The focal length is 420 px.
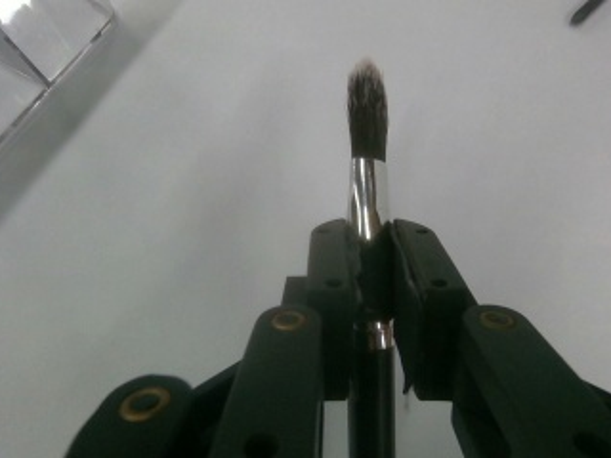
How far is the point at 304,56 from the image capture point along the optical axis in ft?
0.577

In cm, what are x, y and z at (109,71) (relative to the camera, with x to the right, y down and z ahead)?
(-7.7, -6.3, 16.9)

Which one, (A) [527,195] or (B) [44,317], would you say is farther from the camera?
(A) [527,195]

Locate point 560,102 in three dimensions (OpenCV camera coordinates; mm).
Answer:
(114, -57, 177)

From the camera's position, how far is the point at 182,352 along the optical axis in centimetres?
14.2

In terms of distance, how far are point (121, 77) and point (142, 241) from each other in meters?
0.069

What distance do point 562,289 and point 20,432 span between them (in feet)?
0.636

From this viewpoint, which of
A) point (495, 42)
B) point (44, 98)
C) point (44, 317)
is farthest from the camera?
point (495, 42)

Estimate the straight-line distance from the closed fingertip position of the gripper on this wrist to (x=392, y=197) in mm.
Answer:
55

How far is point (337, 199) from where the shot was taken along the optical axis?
0.160 meters

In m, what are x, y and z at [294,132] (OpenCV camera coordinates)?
(-0.004, -0.039, 0.166)

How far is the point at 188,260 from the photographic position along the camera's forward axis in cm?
15.0

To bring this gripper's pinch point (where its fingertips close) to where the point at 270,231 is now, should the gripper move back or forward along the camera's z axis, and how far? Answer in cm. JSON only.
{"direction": "forward", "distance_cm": 4.2}

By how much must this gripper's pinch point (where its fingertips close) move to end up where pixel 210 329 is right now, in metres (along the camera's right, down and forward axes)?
(-0.049, 0.027, 0.032)

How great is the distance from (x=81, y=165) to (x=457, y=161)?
145 millimetres

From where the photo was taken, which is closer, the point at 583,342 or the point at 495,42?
the point at 583,342

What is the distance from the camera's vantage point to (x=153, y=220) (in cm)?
15.4

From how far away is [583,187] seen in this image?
0.167m

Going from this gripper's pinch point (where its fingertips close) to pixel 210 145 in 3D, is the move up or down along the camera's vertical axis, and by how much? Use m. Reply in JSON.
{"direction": "up", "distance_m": 0.040}

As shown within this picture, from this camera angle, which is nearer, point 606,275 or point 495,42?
point 606,275

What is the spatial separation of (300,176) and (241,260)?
0.039 m

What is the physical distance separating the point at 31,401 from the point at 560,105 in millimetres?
232

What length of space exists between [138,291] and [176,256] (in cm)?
1.7

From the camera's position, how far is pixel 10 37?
0.532ft

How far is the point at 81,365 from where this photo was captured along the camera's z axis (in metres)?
0.140

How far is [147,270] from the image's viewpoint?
149 mm

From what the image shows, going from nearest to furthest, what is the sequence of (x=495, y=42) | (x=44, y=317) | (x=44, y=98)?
(x=44, y=317) → (x=44, y=98) → (x=495, y=42)
